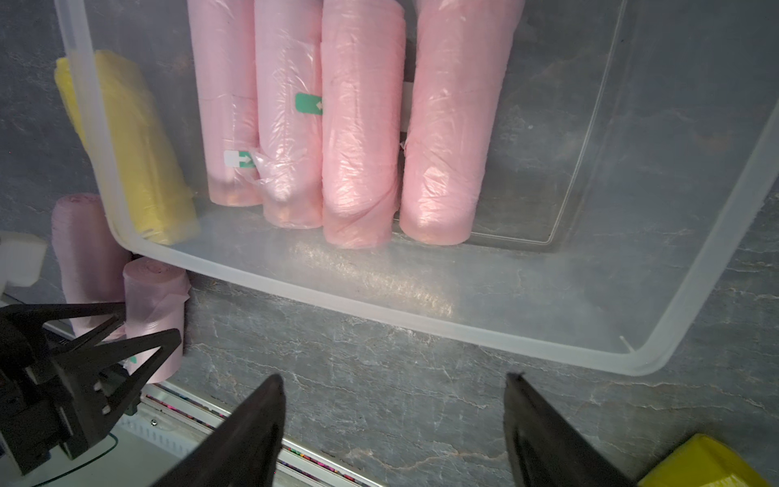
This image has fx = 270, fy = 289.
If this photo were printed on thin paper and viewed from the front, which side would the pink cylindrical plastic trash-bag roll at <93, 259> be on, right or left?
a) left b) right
a
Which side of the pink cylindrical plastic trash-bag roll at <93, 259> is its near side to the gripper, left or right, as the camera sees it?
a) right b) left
a
